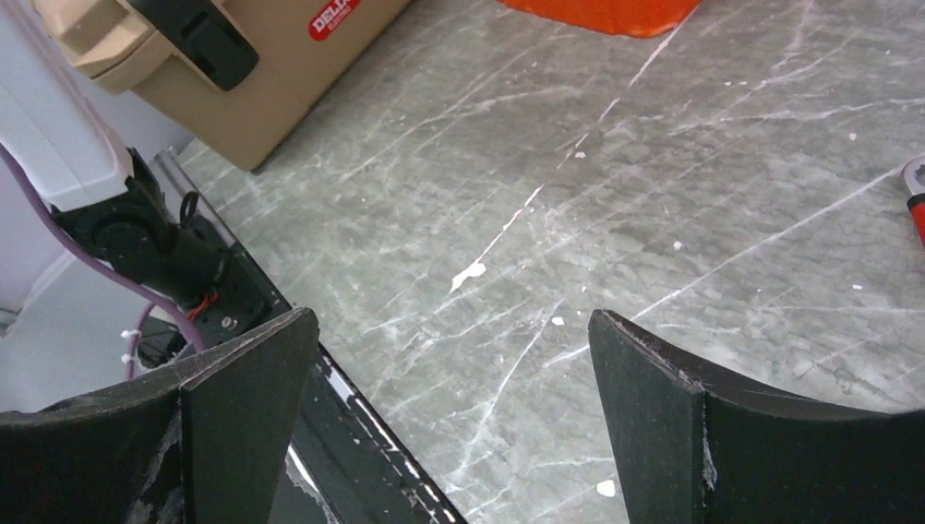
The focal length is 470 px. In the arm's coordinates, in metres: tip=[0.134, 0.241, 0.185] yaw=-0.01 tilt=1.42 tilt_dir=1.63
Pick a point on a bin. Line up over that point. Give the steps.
Bin: at (232, 62)
Where the gripper would land: (578, 426)
Error right in the image: about -0.266 m
Error up in the image: about 0.333 m
Image right, in the arm's axes = (cos(yaw), sin(yaw)) = (cos(-0.01), sin(-0.01)) = (1.000, -0.010)
Image up, in the arm's axes = (-sin(yaw), cos(yaw)) = (0.010, 1.000)
Move = error right * image right + error up * image up = -0.266 * (1.000, -0.010) + 0.333 * (0.010, 1.000) = (-0.263, 0.336) m
Target = tip + move = (0.134, 0.241) + (-0.263, 0.336) = (-0.129, 0.577) m
Length of the move = sqrt((-0.263)^2 + 0.336^2) = 0.427 m
Lined up already (within 0.02 m)? 0.427 >= 0.02, so no
